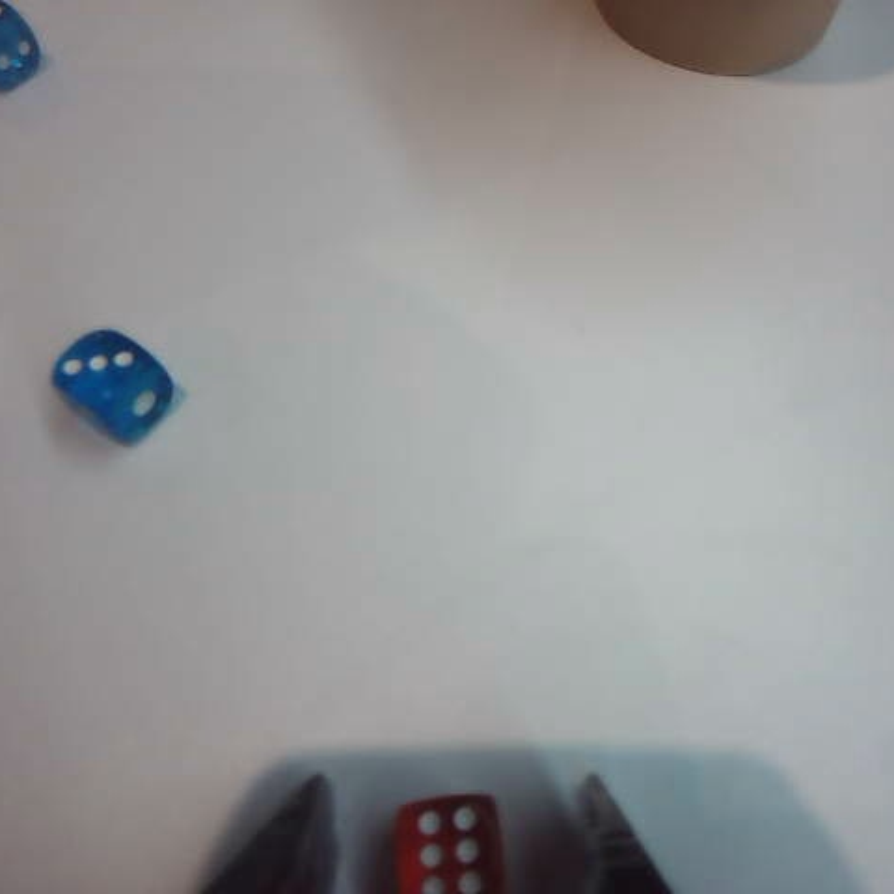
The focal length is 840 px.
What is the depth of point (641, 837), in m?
0.107
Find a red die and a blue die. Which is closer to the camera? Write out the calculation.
Red die: pixel (447, 837), depth ≈ 9.7 cm
Blue die: pixel (105, 373), depth ≈ 12.0 cm
Comparison: 9.7 < 12.0
Closer to the camera: red die
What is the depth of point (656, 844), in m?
0.106
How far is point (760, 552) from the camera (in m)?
0.126
